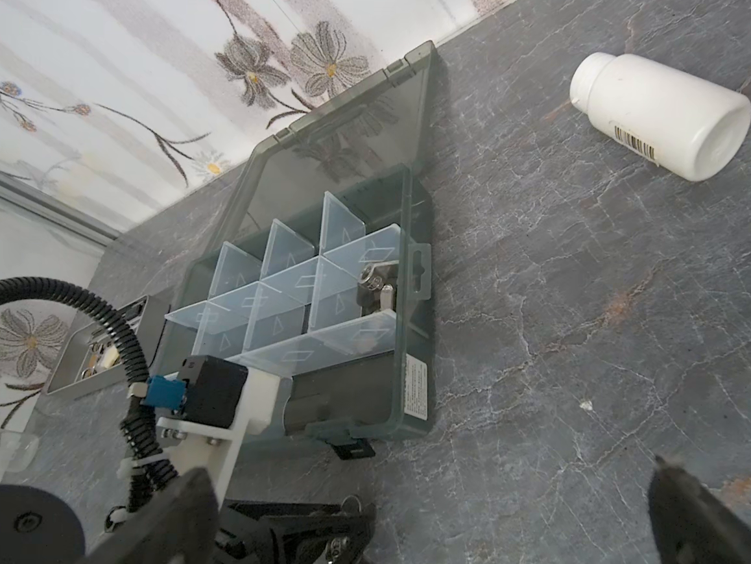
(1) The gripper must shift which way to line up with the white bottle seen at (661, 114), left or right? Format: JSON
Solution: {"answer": "right"}
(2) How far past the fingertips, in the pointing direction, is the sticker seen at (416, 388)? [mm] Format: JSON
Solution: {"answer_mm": 155}
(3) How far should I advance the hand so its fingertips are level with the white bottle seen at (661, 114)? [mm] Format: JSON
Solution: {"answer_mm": 198}
